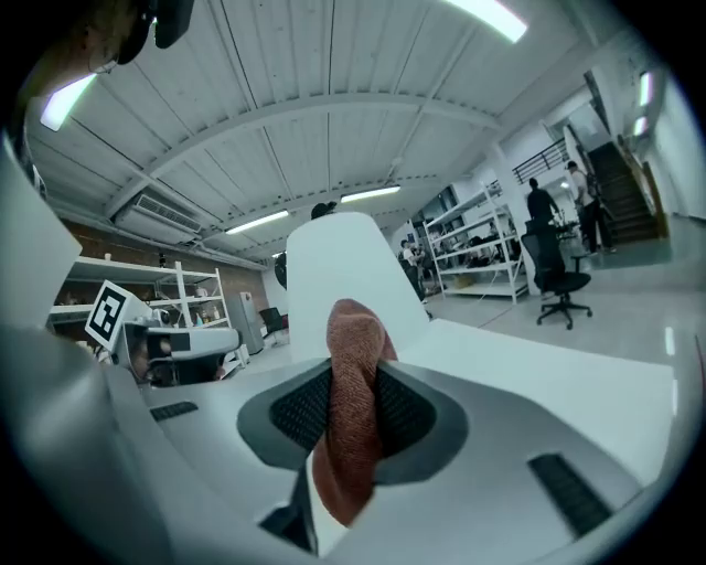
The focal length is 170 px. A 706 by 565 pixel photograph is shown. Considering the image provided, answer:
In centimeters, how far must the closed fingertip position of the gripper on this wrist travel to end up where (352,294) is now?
8.0

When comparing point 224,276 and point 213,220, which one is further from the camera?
point 224,276

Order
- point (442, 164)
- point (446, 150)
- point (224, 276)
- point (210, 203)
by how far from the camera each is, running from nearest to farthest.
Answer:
1. point (210, 203)
2. point (446, 150)
3. point (442, 164)
4. point (224, 276)

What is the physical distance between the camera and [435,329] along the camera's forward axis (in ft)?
2.151

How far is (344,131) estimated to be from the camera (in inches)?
69.36

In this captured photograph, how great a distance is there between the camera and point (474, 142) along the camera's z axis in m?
2.137

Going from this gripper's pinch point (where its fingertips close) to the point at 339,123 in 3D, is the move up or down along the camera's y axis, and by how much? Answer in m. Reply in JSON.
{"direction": "up", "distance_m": 1.949}

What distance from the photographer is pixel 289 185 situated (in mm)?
2590

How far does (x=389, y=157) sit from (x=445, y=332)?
301.2 centimetres

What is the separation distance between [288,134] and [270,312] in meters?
3.671

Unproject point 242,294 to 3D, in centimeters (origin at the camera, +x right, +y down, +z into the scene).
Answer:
(-275.5, 40.2, 362.9)

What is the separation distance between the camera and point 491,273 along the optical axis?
3.386 meters

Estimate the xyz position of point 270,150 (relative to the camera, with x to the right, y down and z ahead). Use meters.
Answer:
(-1.079, -1.643, 1.708)

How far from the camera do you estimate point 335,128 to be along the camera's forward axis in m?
1.677

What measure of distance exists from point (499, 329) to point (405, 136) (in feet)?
9.846

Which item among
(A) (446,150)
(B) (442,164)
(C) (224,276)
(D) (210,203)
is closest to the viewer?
(D) (210,203)

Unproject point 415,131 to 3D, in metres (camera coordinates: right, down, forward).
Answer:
(0.917, -2.198, 1.947)

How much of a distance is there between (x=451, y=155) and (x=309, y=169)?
109.70 inches

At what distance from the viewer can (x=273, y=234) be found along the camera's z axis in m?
4.305

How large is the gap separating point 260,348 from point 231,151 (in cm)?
415.9

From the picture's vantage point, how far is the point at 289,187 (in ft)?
8.591

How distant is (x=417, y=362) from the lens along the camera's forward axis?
0.470 meters

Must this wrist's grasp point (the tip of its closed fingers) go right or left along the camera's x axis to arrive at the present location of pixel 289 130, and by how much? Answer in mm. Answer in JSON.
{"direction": "left", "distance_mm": 762}

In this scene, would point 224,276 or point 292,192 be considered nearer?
point 292,192

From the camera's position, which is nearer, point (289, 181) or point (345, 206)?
point (289, 181)

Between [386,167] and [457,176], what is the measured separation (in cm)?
161.3

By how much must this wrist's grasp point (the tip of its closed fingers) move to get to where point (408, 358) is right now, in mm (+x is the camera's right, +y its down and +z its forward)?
(190, 218, 408)
